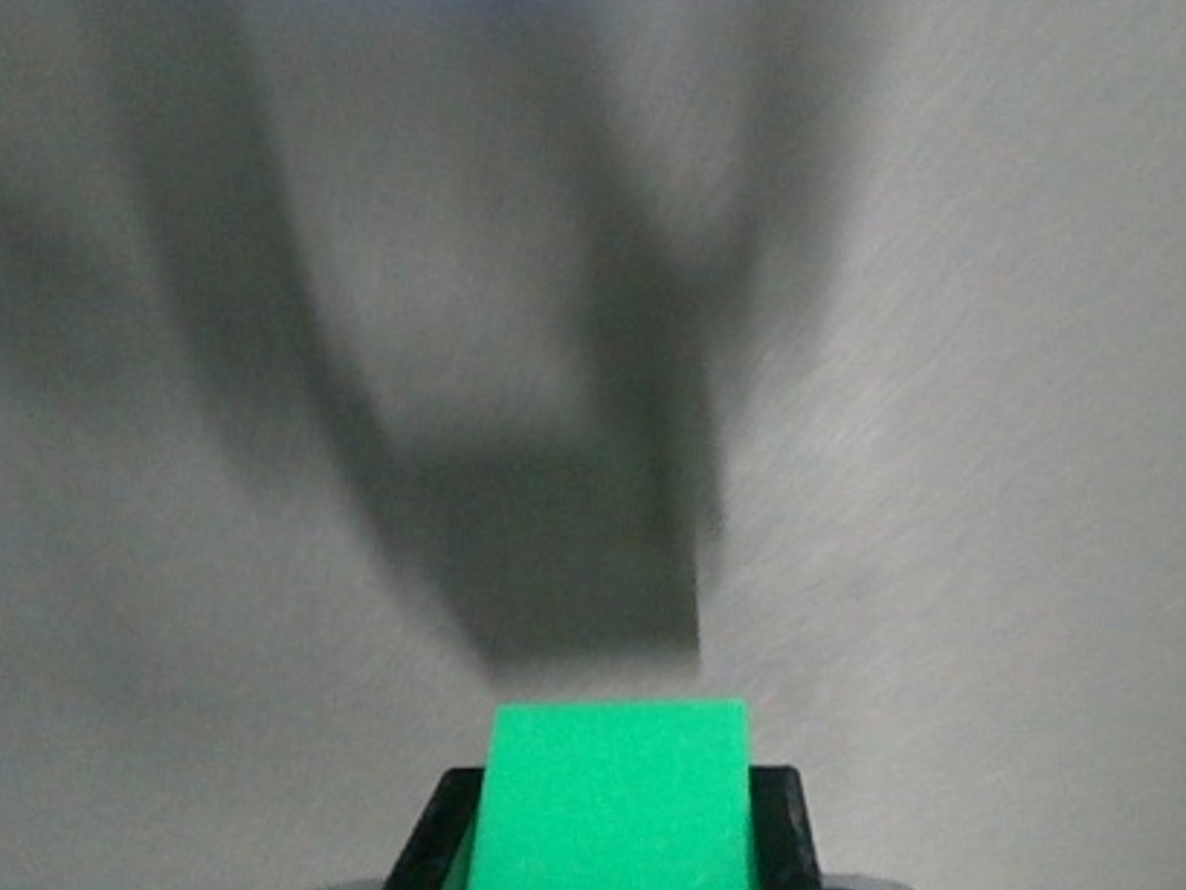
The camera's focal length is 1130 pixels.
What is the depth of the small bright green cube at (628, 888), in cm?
13.0
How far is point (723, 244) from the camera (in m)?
0.153
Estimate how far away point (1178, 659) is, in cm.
20.5
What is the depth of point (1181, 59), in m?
0.142
